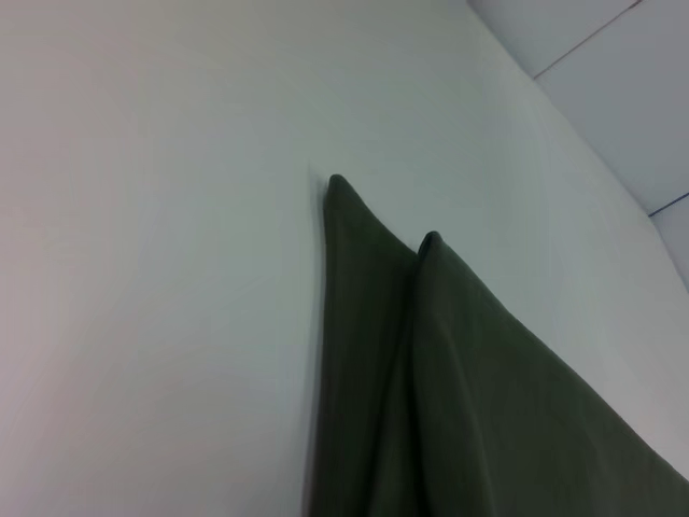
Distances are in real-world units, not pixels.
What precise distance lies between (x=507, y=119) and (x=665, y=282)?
0.420 meters

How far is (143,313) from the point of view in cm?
19.7

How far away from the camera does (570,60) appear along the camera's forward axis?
965 mm

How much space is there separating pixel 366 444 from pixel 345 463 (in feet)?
0.051

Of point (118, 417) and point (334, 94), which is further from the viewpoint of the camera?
point (334, 94)

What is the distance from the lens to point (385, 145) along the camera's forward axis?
1.368 ft

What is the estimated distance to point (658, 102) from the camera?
1.021 metres

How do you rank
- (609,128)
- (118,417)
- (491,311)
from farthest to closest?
1. (609,128)
2. (491,311)
3. (118,417)

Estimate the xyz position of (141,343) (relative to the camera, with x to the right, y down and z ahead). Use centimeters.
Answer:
(-5.7, 2.3, 19.1)

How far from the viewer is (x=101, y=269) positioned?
19.4 cm

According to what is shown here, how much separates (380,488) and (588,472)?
204mm

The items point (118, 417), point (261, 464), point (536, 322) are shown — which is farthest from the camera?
point (536, 322)

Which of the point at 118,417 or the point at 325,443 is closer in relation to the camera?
the point at 118,417

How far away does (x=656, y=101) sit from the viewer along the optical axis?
1.019 metres

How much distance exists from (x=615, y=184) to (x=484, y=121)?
0.516m

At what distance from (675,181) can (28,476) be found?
3.920 ft

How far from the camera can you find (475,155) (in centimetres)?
55.7

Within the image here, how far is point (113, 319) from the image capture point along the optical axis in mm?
188

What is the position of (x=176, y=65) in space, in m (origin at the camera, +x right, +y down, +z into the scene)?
(-0.069, -0.085, 0.283)

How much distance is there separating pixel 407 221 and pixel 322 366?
0.153 m

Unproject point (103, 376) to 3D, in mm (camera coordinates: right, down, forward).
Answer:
(-62, 30, 176)

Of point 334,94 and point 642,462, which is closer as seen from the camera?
point 334,94

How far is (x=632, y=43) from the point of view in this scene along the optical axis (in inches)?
37.37
